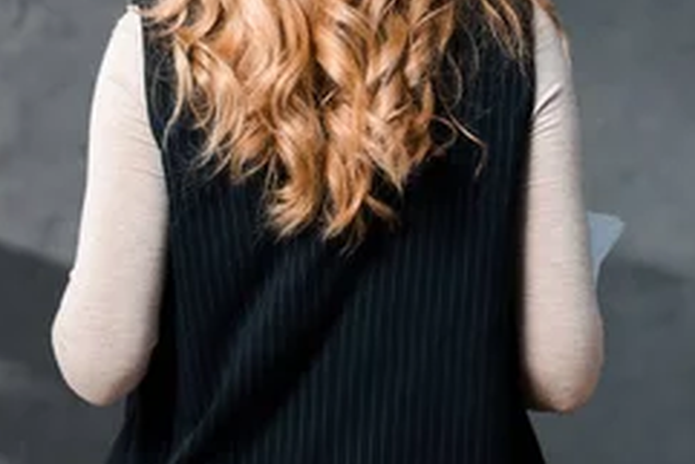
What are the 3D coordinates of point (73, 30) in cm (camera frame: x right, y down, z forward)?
(-48, -35, 377)

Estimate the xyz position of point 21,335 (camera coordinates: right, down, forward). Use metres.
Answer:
(-0.57, 0.18, 3.79)

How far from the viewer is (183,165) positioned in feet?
5.32

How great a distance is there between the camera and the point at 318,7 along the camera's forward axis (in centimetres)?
162

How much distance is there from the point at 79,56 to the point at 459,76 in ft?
7.23

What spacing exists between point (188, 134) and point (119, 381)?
0.67 ft

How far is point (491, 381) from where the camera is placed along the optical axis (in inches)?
65.2

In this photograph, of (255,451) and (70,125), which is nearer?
(255,451)

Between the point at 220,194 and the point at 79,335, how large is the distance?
0.15m

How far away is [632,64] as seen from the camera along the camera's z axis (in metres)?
3.81

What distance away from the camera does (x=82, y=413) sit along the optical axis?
3.81 metres

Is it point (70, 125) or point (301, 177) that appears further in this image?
point (70, 125)

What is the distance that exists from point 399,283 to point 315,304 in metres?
0.07

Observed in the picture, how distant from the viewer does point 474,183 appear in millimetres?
1654

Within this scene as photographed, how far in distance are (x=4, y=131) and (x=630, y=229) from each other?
1103 mm

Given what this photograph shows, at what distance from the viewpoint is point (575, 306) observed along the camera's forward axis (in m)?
1.68

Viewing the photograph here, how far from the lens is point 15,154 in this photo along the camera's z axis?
3.78 meters

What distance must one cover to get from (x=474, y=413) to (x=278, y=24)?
33cm

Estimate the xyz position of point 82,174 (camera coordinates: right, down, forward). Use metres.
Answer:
(-0.47, -0.10, 3.81)

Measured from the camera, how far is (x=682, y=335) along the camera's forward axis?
3.83m
